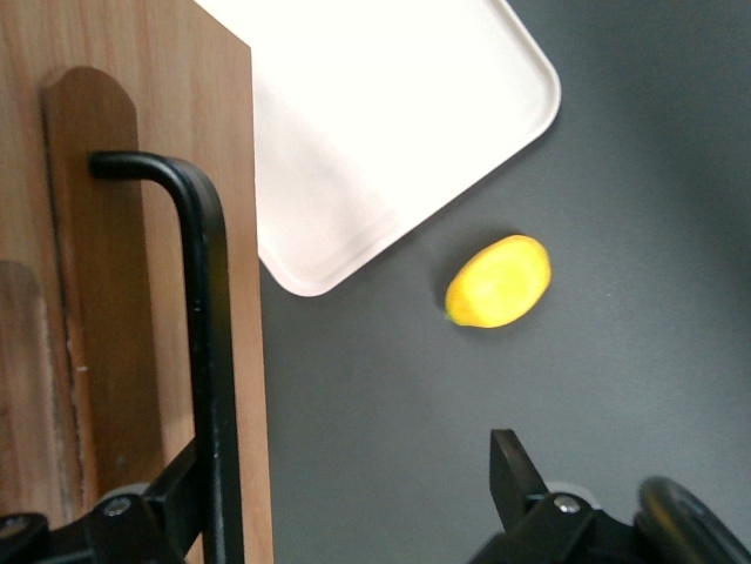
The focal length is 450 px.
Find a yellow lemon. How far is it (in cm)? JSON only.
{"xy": [500, 282], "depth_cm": 32.8}
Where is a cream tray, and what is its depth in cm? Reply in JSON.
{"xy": [377, 118], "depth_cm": 35.9}
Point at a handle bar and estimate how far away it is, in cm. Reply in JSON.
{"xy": [205, 329], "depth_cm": 11.6}
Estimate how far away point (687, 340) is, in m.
0.345
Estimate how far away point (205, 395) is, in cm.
11.7
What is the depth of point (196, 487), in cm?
12.0
